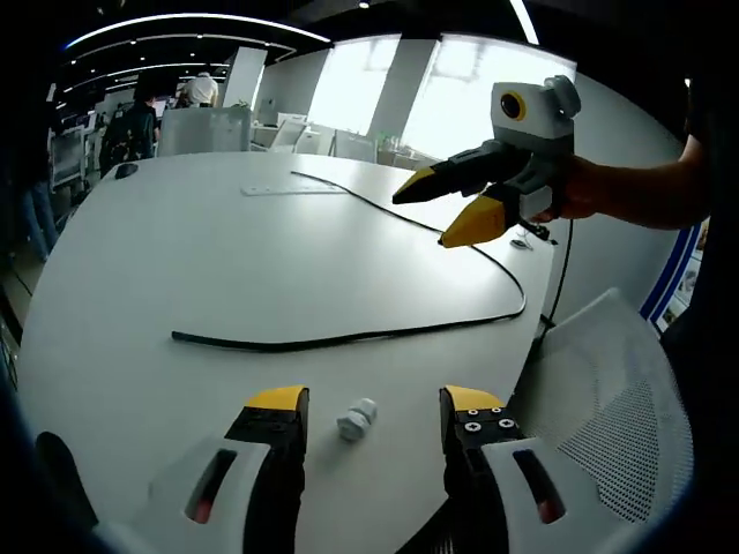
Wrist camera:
the surface at (232, 362) depth (cm) = 17
distance camera to the surface at (468, 135) (cm) = 231
camera range to the surface at (367, 173) (cm) = 104
the surface at (181, 287) camera depth (cm) = 21
